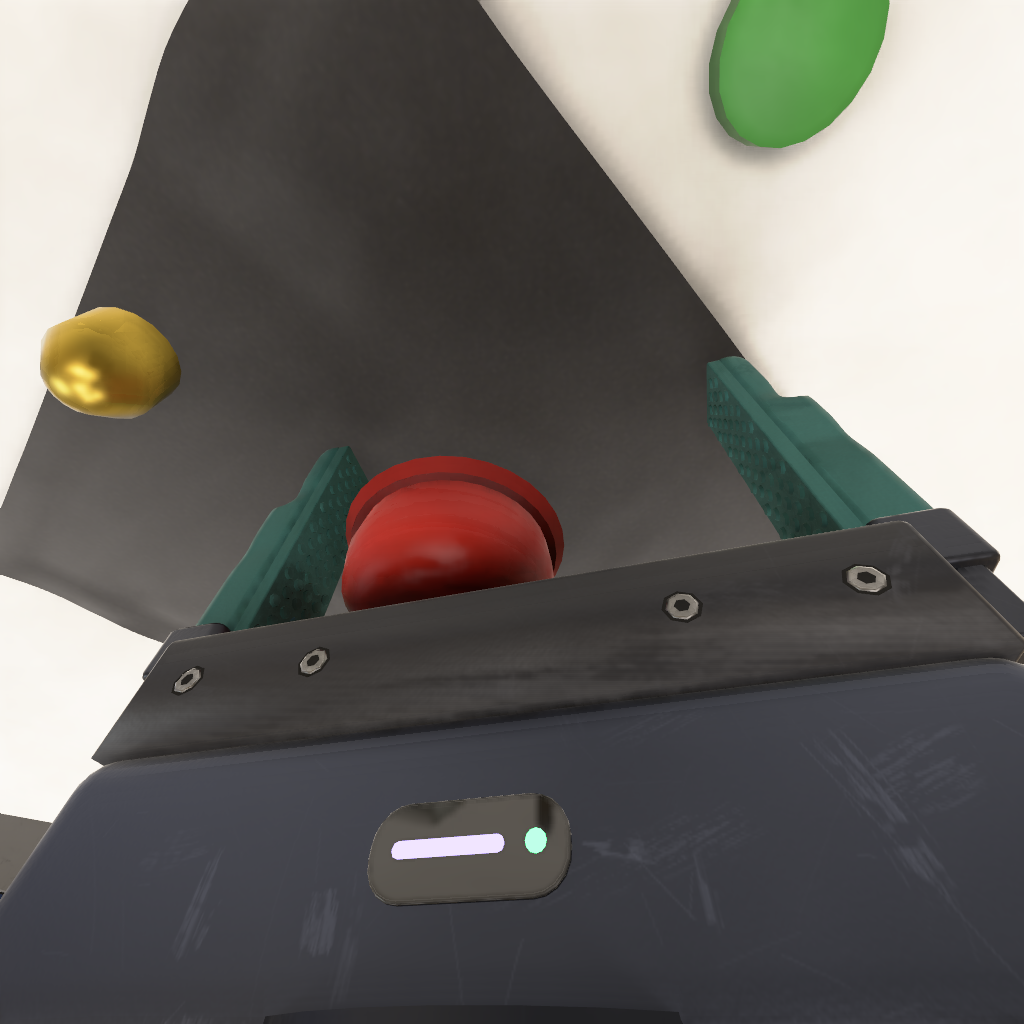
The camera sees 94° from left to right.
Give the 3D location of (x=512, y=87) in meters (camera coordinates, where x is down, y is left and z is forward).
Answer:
(-0.102, 0.000, 0.114)

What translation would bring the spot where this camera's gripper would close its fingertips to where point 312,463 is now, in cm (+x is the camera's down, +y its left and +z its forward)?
(0.6, 8.2, 3.5)

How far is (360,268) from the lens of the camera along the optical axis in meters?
0.14

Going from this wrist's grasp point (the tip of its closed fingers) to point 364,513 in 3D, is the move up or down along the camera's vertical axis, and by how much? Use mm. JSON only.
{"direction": "down", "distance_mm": 25}

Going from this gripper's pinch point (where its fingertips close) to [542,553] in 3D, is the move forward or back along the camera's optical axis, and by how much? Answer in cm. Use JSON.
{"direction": "back", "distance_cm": 5.3}

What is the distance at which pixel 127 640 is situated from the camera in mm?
266

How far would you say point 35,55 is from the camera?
0.12 m

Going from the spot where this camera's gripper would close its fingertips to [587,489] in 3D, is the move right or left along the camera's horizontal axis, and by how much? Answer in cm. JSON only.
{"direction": "right", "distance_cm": 2.7}

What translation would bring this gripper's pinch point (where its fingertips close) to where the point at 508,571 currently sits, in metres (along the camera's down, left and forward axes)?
(0.036, 0.004, -0.060)

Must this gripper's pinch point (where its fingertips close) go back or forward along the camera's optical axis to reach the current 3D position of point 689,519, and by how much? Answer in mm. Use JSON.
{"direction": "forward", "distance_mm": 49}

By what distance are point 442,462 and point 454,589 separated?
26mm

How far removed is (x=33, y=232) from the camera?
0.464ft

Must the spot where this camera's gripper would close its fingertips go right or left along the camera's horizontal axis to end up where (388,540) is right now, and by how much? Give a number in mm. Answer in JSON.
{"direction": "left", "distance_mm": 27}

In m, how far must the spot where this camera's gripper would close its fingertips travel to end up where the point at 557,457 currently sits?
0.04

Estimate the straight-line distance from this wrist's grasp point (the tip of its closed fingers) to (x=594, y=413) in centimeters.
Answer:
3.4

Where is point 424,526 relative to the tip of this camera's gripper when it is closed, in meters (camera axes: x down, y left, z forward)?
(0.027, 0.020, -0.063)

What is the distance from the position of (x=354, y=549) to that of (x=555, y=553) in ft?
0.15

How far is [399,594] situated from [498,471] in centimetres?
3.2

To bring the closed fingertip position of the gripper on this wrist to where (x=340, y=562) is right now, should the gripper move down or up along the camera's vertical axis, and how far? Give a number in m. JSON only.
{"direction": "down", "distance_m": 0.039}

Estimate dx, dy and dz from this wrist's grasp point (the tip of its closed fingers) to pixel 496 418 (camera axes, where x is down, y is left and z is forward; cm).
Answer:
(-0.9, 0.9, 2.2)
